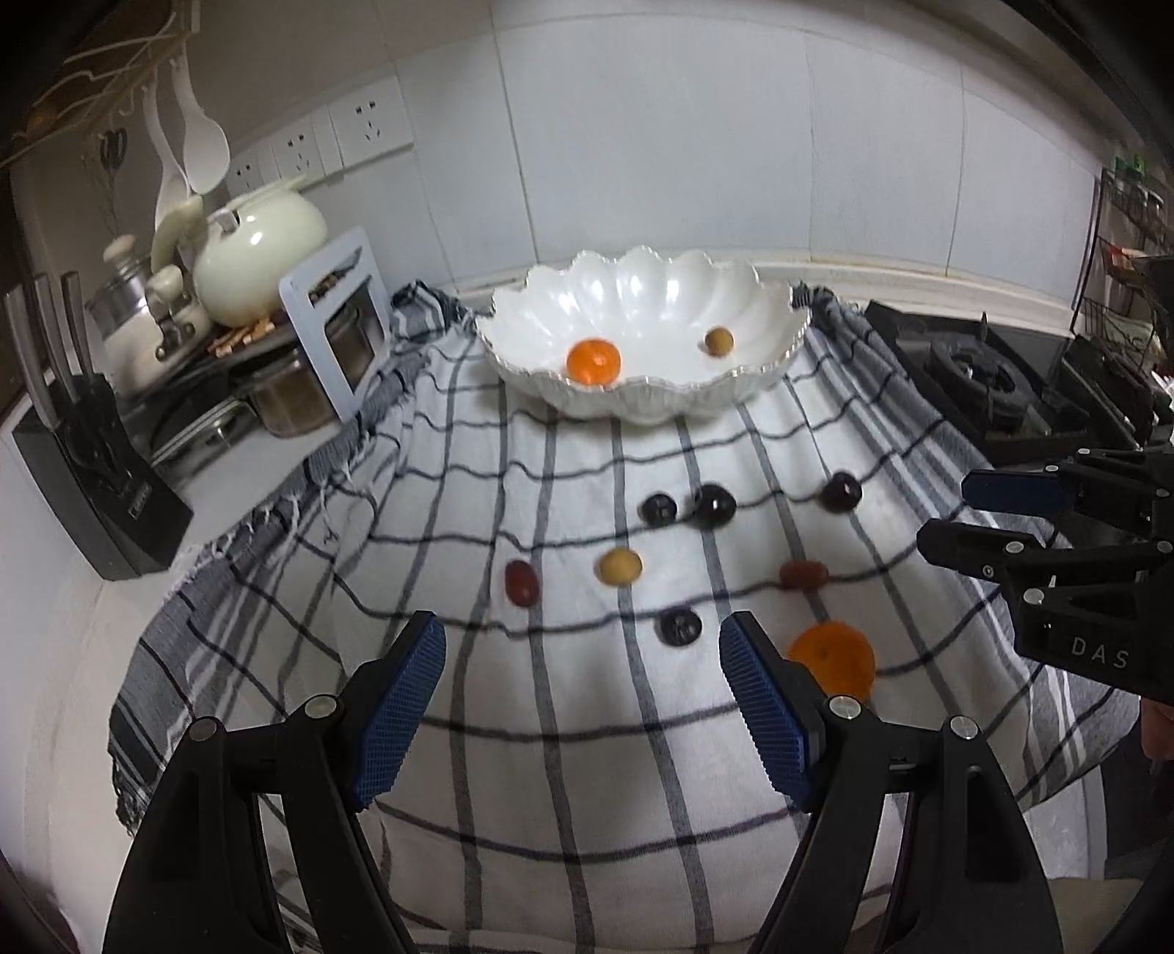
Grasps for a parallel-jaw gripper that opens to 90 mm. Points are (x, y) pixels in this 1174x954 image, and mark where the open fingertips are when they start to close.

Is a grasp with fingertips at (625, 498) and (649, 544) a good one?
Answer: No

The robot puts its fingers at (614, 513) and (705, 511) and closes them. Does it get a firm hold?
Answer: No

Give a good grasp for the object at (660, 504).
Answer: [[649, 491], [671, 536]]

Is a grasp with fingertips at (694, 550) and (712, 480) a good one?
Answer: Yes

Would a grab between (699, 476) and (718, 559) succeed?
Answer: Yes

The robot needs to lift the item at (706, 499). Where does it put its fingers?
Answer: [[681, 485], [748, 543]]

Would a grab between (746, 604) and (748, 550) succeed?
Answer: No

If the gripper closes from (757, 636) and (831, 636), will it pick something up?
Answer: No

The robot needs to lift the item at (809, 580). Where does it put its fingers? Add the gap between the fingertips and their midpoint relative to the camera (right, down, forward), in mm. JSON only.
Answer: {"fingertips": [[744, 563], [858, 589]], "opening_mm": 72, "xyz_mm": [127, 45, 234]}

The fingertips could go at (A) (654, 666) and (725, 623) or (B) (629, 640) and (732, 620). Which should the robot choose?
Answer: B

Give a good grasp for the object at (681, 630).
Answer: [[626, 636], [734, 618]]

